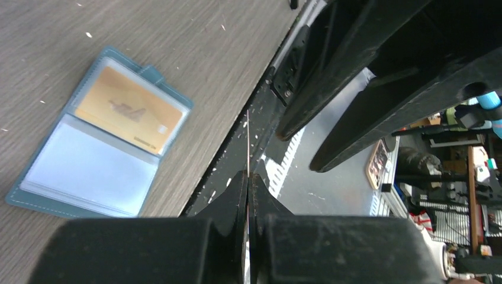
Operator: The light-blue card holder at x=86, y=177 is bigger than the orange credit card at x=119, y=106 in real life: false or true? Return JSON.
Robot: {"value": "true"}
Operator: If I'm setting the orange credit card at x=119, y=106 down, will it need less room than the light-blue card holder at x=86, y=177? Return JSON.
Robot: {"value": "yes"}
